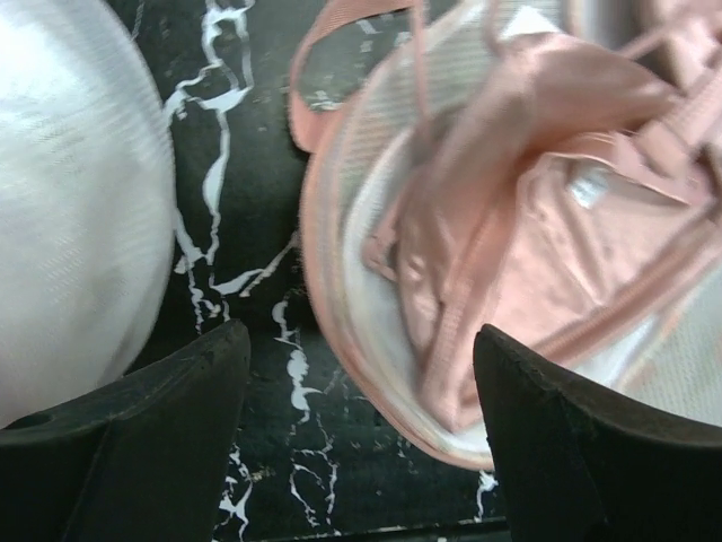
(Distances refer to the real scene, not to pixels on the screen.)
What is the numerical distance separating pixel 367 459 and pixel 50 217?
0.180 meters

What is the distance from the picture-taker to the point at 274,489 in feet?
0.753

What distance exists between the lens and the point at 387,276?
0.184 metres

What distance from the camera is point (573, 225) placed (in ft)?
0.672

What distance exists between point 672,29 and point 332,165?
139 mm

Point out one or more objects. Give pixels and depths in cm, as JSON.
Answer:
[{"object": "bra", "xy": [574, 216], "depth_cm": 20.3}]

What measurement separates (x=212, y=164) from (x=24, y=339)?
0.358 feet

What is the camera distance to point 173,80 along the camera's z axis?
0.622 ft

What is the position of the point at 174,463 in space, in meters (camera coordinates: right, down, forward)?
(-0.036, 0.038, 0.095)

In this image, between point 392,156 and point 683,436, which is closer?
point 683,436

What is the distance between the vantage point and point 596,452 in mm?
71

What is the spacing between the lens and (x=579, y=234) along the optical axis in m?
0.205

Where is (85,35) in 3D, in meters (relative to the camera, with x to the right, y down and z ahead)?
(-0.069, -0.059, 0.122)

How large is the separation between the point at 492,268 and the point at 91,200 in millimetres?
137

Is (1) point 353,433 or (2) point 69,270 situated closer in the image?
(2) point 69,270

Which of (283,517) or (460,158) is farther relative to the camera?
(283,517)

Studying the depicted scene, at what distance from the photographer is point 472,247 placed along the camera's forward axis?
7.22 inches

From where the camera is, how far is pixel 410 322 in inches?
7.38
